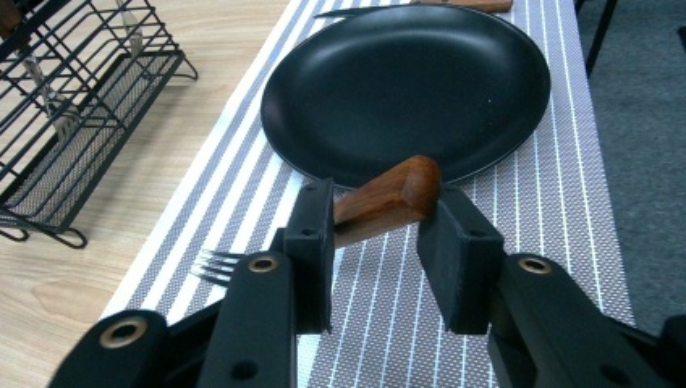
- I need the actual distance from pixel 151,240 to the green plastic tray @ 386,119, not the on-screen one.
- I can't answer that: there isn't a green plastic tray in the photo.
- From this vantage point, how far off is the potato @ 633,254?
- I don't see the potato anywhere in the frame.
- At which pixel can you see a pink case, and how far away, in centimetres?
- I can't answer that: there isn't a pink case in the photo.
- Find a plate. Give the pixel, then the depth in centimetres.
- 405,80, 29.3 cm
- Depth reading at pixel 324,275?
- 7.7 cm
